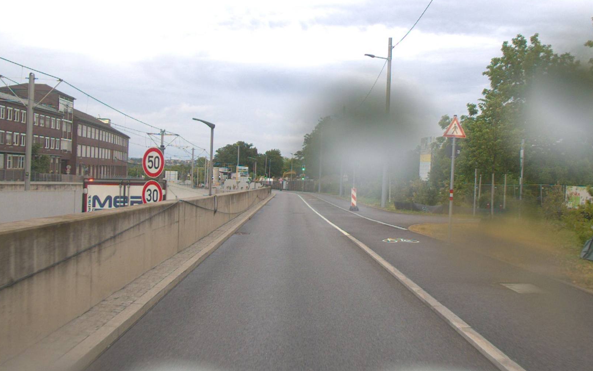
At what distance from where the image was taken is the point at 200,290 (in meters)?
8.50

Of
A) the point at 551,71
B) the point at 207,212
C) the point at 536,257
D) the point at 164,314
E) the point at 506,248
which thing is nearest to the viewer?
the point at 164,314

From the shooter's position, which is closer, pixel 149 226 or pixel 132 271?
pixel 132 271

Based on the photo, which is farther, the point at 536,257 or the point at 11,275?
the point at 536,257

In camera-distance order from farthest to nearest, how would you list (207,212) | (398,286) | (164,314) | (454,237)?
(454,237) > (207,212) > (398,286) > (164,314)

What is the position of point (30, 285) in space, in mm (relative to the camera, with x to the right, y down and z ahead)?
(-2125, 763, 4785)

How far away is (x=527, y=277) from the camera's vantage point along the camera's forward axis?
31.6 feet

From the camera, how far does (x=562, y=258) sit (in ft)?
39.6

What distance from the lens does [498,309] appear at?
7167 millimetres

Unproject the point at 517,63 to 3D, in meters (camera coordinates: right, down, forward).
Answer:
(22.51, -11.92, 60.16)

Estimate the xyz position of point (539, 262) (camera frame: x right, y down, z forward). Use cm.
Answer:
(468, 141, 1136)

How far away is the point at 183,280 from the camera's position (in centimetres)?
936

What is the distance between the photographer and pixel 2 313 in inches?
174

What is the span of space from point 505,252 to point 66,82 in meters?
31.9

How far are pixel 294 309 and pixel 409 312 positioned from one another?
4.62 ft

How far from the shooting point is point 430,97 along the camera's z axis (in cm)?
1531

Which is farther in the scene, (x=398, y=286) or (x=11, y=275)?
(x=398, y=286)

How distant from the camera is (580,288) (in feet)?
28.4

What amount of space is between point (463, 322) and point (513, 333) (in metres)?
0.58

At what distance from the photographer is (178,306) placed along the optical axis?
7.42 m

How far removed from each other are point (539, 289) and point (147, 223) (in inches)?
232

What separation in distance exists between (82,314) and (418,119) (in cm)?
1120

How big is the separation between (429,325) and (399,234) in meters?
11.8
